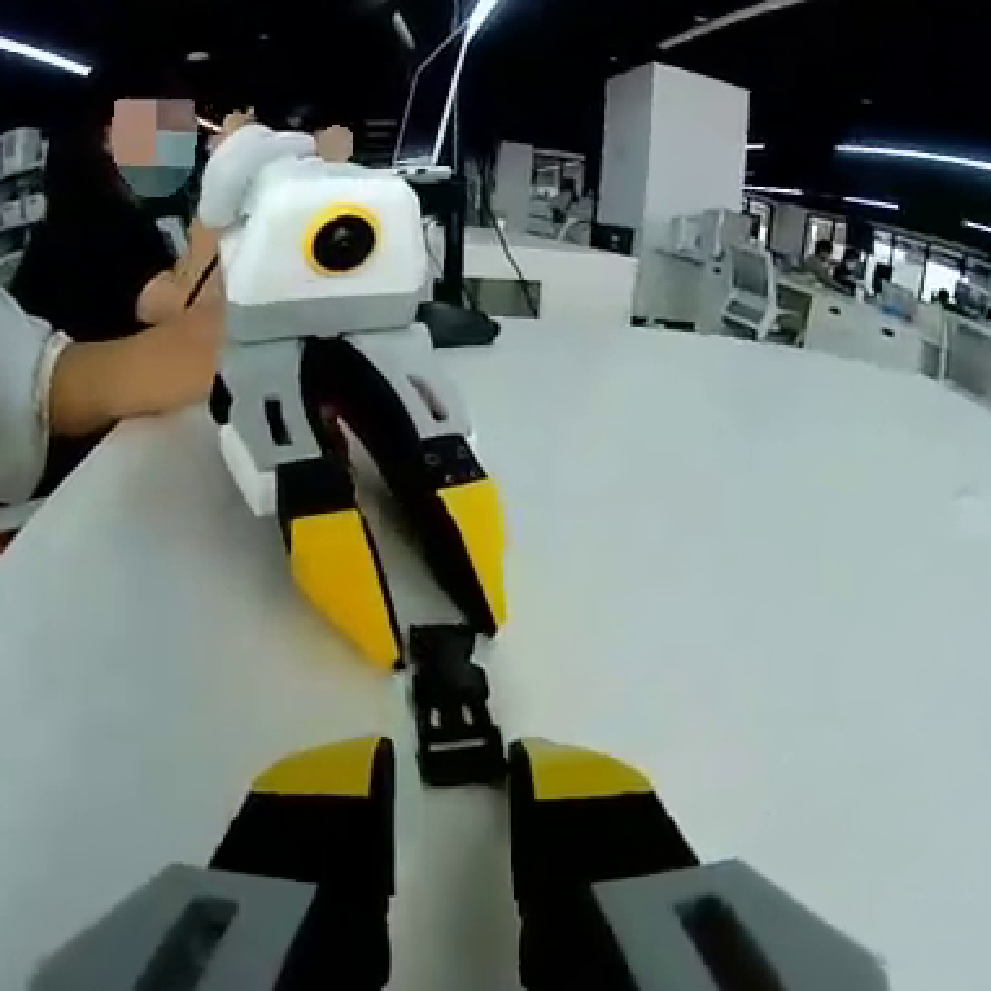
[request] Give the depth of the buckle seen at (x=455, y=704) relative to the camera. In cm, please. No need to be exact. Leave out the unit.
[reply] 14
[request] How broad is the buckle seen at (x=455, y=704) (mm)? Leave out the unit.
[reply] 20
